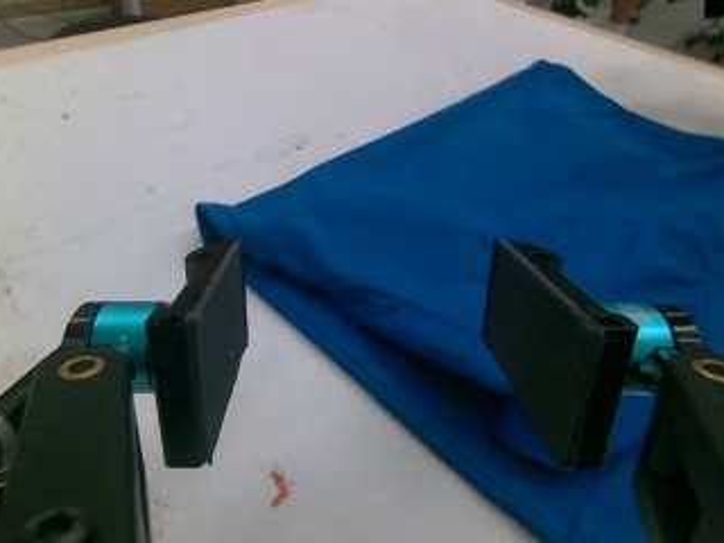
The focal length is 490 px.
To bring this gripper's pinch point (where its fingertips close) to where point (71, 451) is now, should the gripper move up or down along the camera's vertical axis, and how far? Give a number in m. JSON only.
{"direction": "down", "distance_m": 0.018}

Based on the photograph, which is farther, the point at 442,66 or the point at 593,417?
the point at 442,66

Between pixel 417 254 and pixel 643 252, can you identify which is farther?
pixel 643 252

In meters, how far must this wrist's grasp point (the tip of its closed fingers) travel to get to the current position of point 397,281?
0.117

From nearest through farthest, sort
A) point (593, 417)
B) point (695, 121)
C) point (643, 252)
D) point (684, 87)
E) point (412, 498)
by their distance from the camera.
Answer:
point (593, 417) < point (412, 498) < point (643, 252) < point (695, 121) < point (684, 87)

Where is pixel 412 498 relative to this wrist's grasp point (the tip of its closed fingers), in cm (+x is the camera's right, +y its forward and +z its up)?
(1.5, 4.9, -7.2)

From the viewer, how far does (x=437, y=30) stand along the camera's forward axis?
0.499m

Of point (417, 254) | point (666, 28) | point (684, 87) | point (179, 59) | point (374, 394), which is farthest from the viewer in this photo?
point (666, 28)

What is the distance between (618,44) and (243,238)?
518 mm

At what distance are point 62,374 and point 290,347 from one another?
0.133 meters

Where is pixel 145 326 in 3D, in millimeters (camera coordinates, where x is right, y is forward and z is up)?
(-34, 75, -9)

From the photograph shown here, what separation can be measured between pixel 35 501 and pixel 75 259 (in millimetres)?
193

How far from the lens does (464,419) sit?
0.182m

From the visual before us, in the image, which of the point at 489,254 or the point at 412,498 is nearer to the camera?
the point at 412,498

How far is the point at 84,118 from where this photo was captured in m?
0.296

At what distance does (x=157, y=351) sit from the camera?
75 mm

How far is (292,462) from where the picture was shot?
6.41 inches

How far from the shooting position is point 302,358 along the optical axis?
0.634 feet

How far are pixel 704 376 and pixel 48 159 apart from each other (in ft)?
0.992

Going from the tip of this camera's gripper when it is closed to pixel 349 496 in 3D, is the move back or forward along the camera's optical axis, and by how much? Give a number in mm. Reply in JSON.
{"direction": "forward", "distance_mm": 46}

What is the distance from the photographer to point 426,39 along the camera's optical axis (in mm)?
477

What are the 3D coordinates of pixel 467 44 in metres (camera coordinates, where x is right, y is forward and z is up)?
(0.100, 0.481, 0.219)

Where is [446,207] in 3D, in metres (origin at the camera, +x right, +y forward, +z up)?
(0.046, 0.276, 0.036)

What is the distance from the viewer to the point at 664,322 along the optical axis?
0.086 metres

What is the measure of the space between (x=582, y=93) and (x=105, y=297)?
37.1 cm

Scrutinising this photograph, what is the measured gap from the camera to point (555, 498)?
0.547ft

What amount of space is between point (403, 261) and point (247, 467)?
12.1cm
